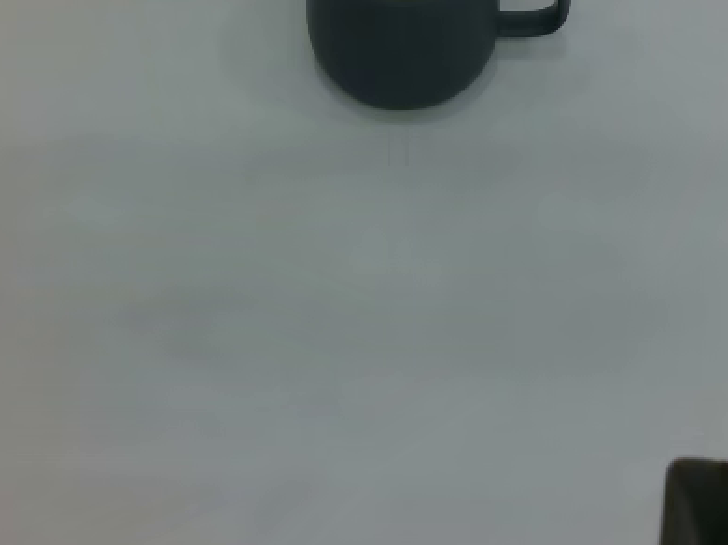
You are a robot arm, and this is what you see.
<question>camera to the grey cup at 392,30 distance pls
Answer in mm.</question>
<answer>504 millimetres</answer>
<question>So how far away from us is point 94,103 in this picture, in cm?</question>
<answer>55.8 centimetres</answer>
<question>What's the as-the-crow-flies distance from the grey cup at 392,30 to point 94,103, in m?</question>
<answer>0.158 metres</answer>
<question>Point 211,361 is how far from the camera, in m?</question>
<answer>0.497 metres</answer>
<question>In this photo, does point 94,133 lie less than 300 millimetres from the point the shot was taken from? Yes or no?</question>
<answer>No</answer>
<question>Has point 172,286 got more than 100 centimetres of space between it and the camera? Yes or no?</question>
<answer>No</answer>
